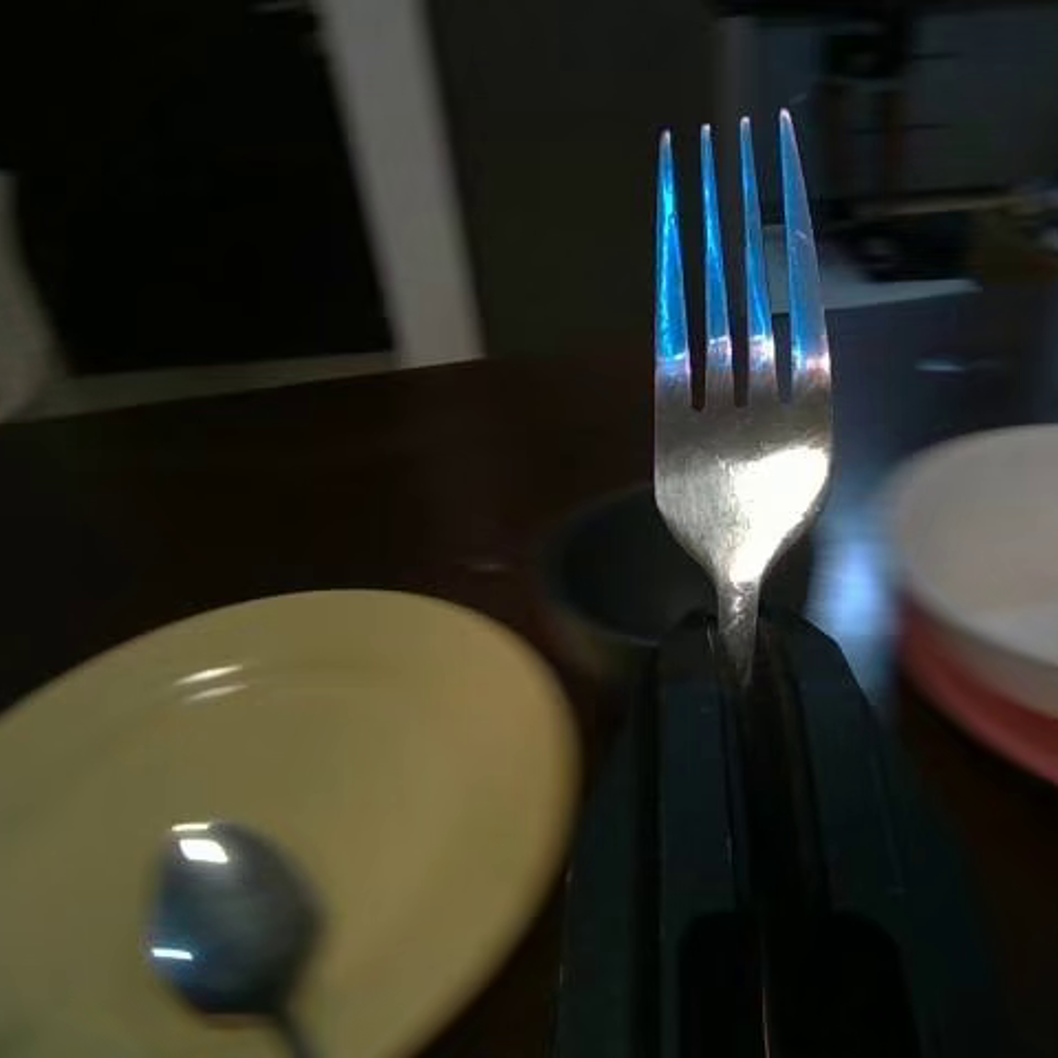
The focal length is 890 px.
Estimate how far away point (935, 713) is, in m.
0.282
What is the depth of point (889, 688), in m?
0.294
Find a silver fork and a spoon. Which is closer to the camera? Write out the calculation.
Silver fork: at (741, 472), depth ≈ 11.6 cm
Spoon: at (236, 926), depth ≈ 22.6 cm
Compare the depths: 11.6 < 22.6
Closer: silver fork
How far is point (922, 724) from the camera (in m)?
0.279
